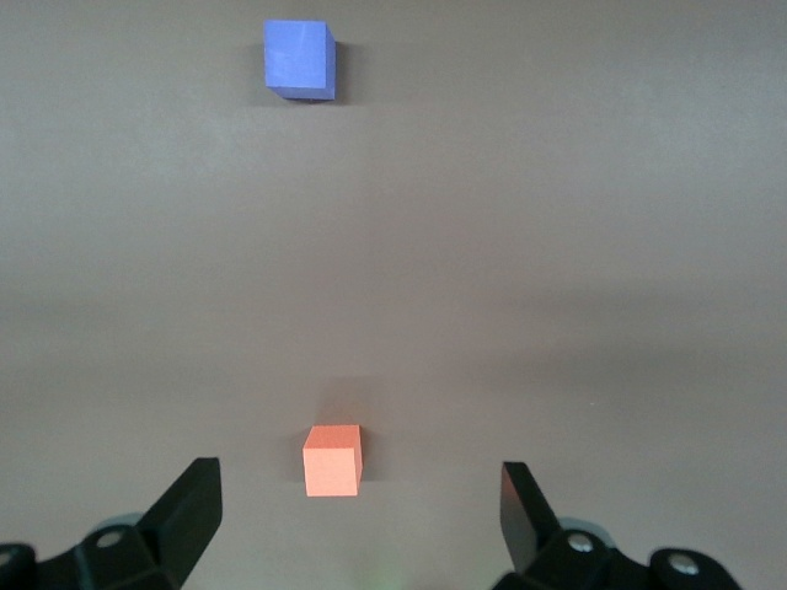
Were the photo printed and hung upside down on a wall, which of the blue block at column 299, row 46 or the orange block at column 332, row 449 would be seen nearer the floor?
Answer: the blue block
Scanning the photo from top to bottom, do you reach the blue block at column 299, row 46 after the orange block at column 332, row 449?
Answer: no
